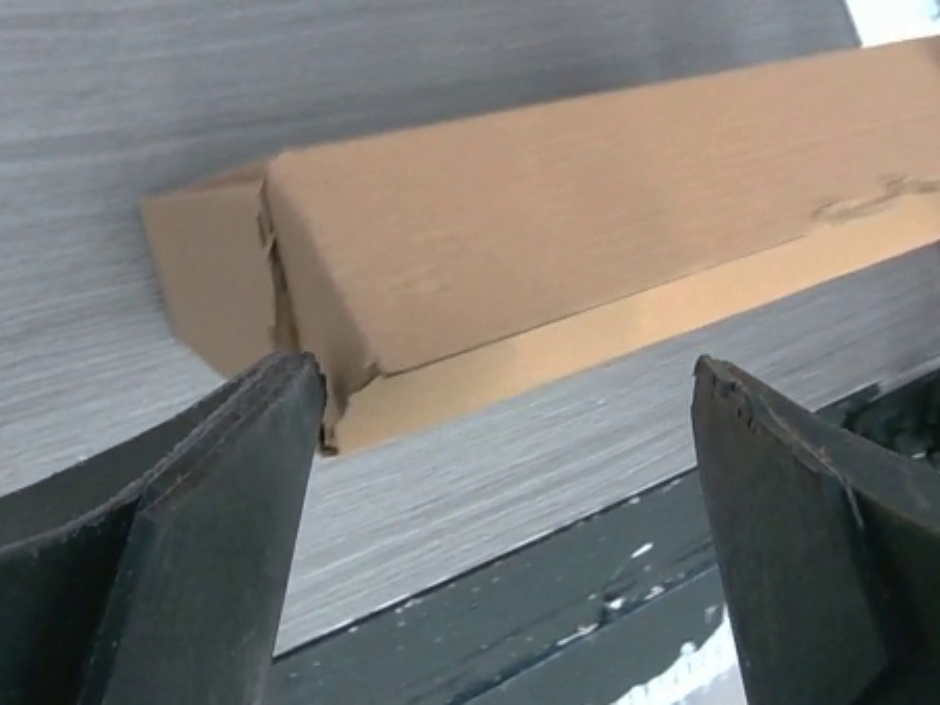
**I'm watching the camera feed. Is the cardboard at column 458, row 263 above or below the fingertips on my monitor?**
above

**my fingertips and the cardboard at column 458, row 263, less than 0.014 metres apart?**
no

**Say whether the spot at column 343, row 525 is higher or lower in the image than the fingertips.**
lower

